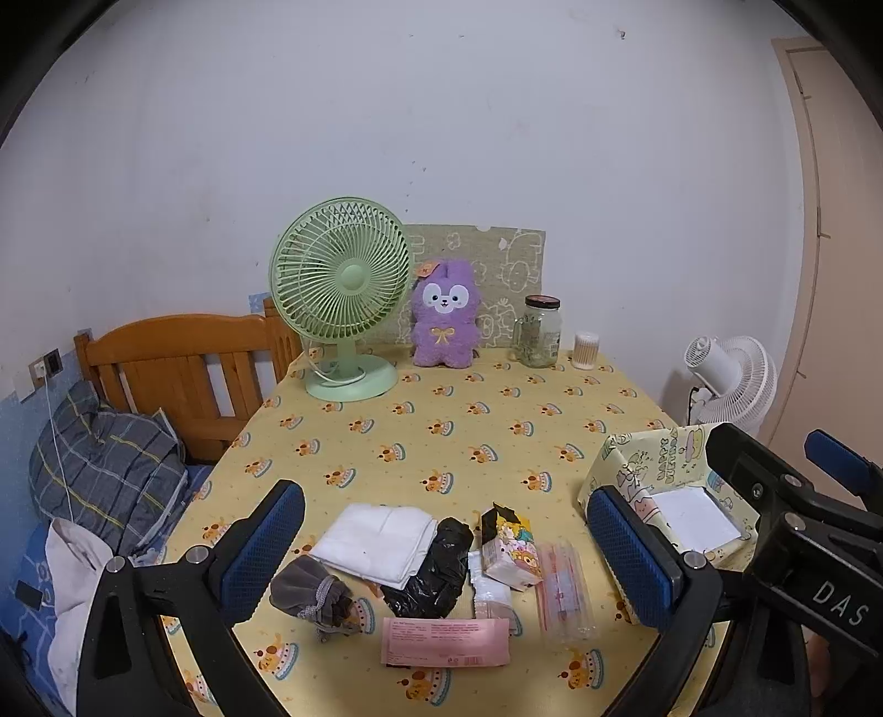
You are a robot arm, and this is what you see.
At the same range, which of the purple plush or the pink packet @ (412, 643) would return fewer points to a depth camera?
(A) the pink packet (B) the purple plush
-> A
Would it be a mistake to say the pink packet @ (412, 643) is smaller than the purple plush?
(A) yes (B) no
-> B
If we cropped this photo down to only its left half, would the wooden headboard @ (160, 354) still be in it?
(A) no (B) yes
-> B
